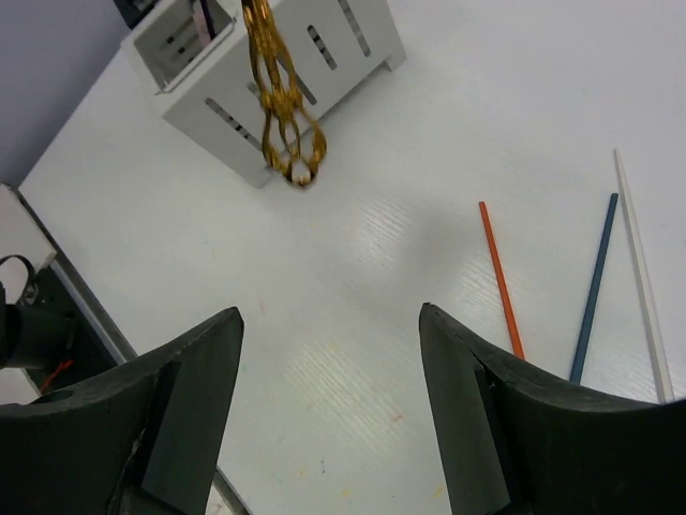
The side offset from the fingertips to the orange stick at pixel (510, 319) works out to 12 centimetres to the right.
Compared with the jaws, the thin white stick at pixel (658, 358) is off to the right.
